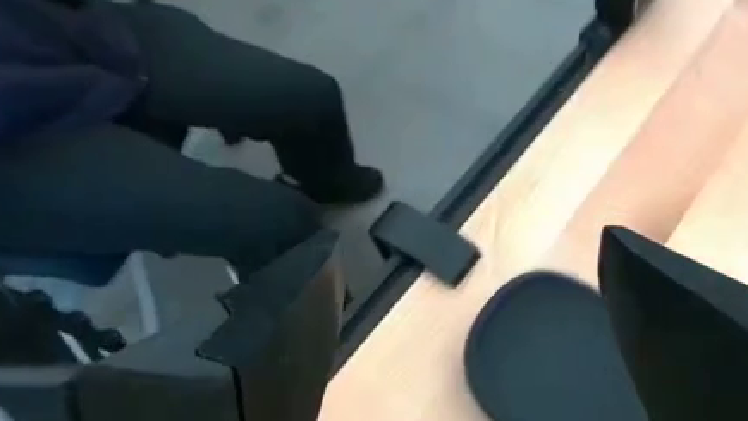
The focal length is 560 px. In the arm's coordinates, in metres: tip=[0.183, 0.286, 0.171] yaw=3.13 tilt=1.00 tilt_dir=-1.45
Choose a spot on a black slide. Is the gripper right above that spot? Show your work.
Black slide: pixel (549, 384)
Where the gripper would land: (511, 405)
Offset right in the image ~ 0.017 m
Offset up in the image ~ 0.008 m
Image right, in the arm's axes = (cos(yaw), sin(yaw)) = (cos(3.13), sin(3.13)) = (-1.000, 0.012)
Image up, in the arm's axes = (-sin(yaw), cos(yaw)) = (-0.012, -1.000)
Move = offset right * image right + offset up * image up = 0.017 * (-1.000, 0.012) + 0.008 * (-0.012, -1.000) = (-0.017, -0.008) m
New position = tip + move = (0.183, 0.286) + (-0.017, -0.008) = (0.166, 0.278) m
Distance to move = sqrt((-0.017)**2 + (-0.008)**2) = 0.019 m
Lined up (within 0.02 m)? 0.019 < 0.02, so yes
